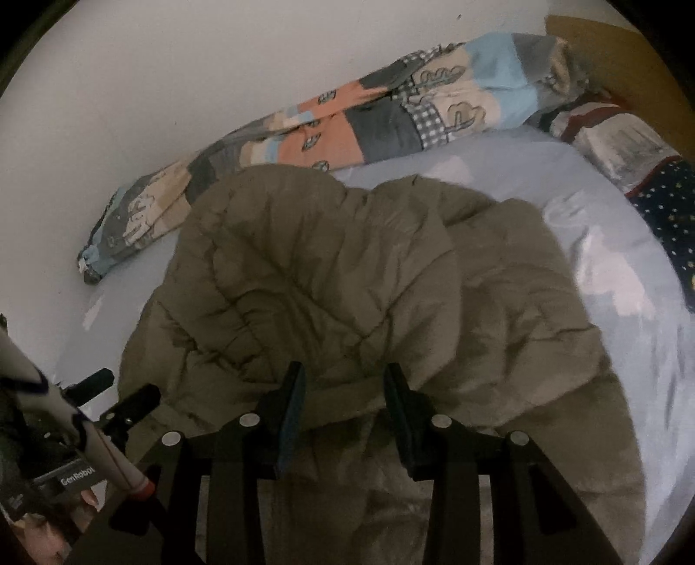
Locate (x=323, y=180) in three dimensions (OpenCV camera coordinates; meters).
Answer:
(-0.015, -0.100, 0.209)

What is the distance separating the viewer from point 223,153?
508 millimetres

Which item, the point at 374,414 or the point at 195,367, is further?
the point at 195,367

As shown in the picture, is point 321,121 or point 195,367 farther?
point 321,121

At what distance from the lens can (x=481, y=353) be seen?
143 millimetres

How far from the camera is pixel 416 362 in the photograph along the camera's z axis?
0.425 ft

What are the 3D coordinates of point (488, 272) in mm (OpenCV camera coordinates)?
(118, -21, 191)

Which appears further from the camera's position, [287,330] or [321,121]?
[321,121]

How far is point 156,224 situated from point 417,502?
0.795 metres

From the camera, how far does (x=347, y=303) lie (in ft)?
0.498

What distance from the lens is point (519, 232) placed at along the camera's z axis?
7.79 inches

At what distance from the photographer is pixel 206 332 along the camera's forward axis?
6.71 inches

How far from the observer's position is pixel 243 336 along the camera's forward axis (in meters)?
0.163

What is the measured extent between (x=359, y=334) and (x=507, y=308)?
0.376ft

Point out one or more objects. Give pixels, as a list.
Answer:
- bare sheet (608, 243)

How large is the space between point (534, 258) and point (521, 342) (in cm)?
8.3

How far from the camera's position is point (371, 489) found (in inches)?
5.26

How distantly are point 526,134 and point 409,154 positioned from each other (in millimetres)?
306
